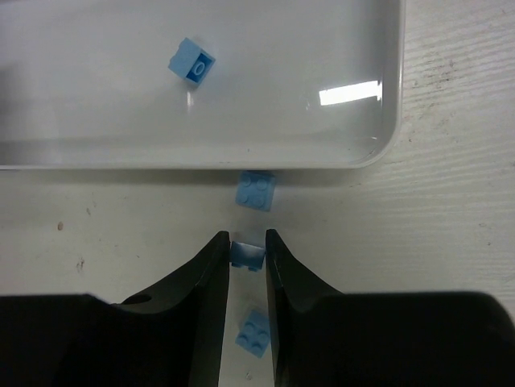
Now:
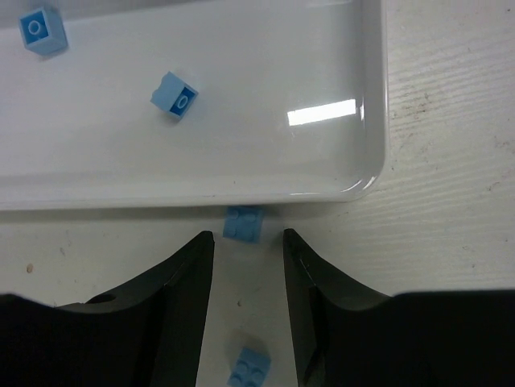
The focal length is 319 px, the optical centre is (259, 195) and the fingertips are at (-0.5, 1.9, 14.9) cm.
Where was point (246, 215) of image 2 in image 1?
[258, 182]
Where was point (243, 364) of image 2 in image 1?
[250, 325]
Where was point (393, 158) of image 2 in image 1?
[412, 129]
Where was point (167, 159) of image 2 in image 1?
[184, 125]
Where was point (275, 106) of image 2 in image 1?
[291, 75]
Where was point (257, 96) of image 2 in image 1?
[273, 64]
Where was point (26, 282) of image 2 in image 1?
[57, 239]
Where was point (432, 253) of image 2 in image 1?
[446, 229]
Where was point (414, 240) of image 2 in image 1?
[427, 215]
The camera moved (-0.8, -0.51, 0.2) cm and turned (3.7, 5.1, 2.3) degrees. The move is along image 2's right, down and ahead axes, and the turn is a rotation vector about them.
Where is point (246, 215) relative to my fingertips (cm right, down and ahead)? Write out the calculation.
Same point in image 1: (258, 182)
Lens distortion: small
Corrected for the turn = (258, 182) rotated by (-3.7, -5.1, -2.3) degrees = (229, 203)
Disparity in x = 229 - 246 = -17 px
Pixels from centre = 229 - 259 = -30 px
Depth = (focal length * move right - pixels from centre * move ahead) / disparity = (319 * (-0.8) - (-30) * 0.2) / (-17) = (-255.2 - (-6)) / (-17) = -249.2 / (-17) = 14.7 cm
Right of the camera = (x - centre x) * depth / focal length = (246 - 259) * 14.7 / 319 = -0.6 cm
Down from the camera = (y - centre y) * depth / focal length = (215 - 195) * 14.7 / 319 = 0.9 cm
From the fingertips = (right, down, depth) - fingertips = (-0.6, 0.9, 14.7) - (-0.5, 1.9, 14.9) = (-0.1, -1.0, -0.2) cm
Between the fingers? maybe
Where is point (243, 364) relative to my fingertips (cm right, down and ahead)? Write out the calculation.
Same point in image 1: (250, 325)
Lens distortion: small
Corrected for the turn = (250, 325) rotated by (-3.7, -5.1, -2.3) degrees = (227, 351)
Disparity in x = 227 - 243 = -16 px
Pixels from centre = 227 - 259 = -32 px
Depth = (focal length * move right - pixels from centre * move ahead) / disparity = (319 * (-0.8) - (-32) * 0.2) / (-16) = (-255.2 - (-6.4)) / (-16) = -248.8 / (-16) = 15.6 cm
Right of the camera = (x - centre x) * depth / focal length = (243 - 259) * 15.6 / 319 = -0.8 cm
Down from the camera = (y - centre y) * depth / focal length = (364 - 195) * 15.6 / 319 = 8.3 cm
From the fingertips = (right, down, depth) - fingertips = (-0.8, 8.3, 15.6) - (-0.5, 1.9, 14.9) = (-0.3, 6.4, 0.7) cm
Between the fingers? no
